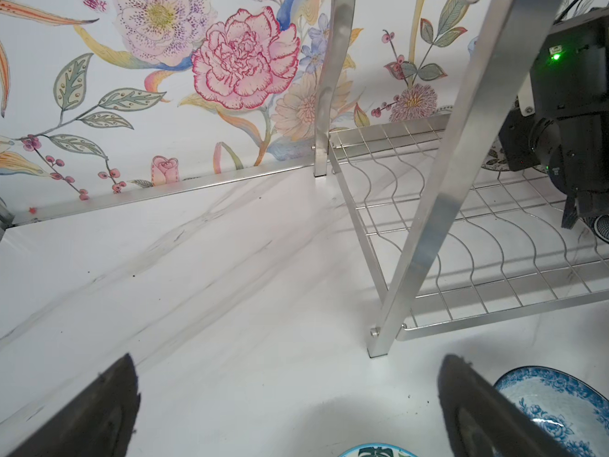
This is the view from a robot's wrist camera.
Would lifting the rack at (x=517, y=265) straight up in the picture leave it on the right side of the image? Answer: yes
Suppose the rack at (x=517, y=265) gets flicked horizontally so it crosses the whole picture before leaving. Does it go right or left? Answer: left
